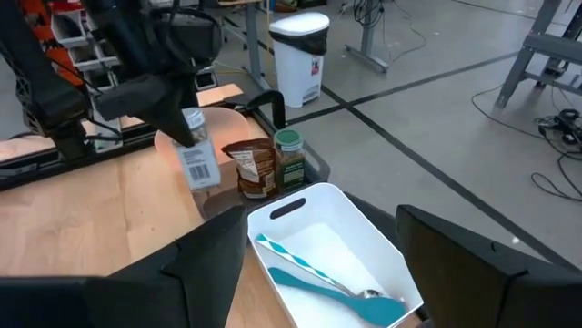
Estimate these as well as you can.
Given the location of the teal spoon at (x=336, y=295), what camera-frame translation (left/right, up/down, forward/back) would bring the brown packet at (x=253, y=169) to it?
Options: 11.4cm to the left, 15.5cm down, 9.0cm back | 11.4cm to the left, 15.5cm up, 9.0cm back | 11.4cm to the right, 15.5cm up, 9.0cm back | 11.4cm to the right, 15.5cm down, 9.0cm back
11.4cm to the right, 15.5cm down, 9.0cm back
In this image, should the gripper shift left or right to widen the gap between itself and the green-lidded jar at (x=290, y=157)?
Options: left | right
right
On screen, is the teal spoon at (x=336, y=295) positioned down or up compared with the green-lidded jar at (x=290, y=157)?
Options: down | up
down
